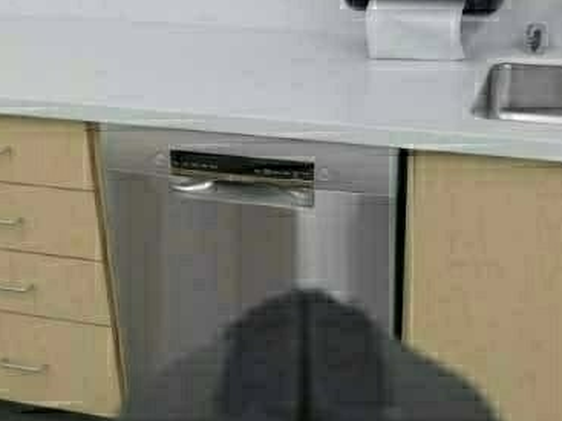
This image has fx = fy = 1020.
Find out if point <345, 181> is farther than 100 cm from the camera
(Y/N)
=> Y
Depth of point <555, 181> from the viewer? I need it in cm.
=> Roughly 158.7 cm.
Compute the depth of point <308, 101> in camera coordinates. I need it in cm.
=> It's roughly 175.3 cm from the lens.
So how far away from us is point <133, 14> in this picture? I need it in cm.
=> 229.5 cm.
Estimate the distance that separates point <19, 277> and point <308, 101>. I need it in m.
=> approx 0.699 m
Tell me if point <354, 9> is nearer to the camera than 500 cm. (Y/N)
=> Y
